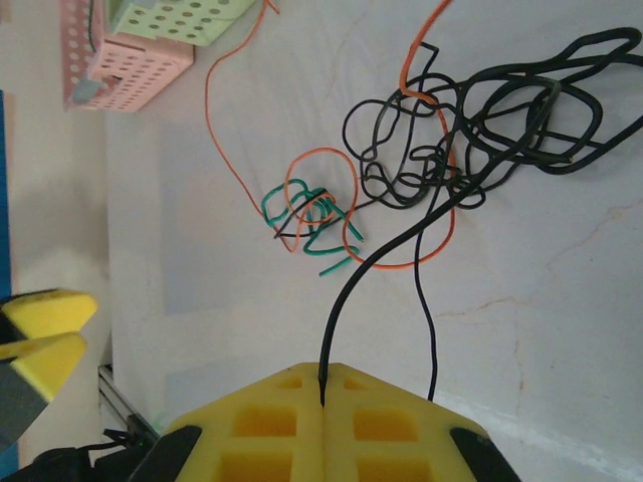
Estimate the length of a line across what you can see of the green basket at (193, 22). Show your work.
Actual size ≈ 9.3 cm
Edge pixels: (110, 23), (233, 23)
Apparent size = 233 - 110 = 123 px
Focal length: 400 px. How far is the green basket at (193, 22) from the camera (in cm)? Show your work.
Distance = focal length * actual size / apparent size = 400 * 9.3 / 123 = 30.2 cm
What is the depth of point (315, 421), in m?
0.066
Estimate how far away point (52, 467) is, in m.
0.423
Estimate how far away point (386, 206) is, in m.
0.209
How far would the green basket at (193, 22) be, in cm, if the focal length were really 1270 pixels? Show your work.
Distance = focal length * actual size / apparent size = 1270 * 9.3 / 123 = 96.0 cm
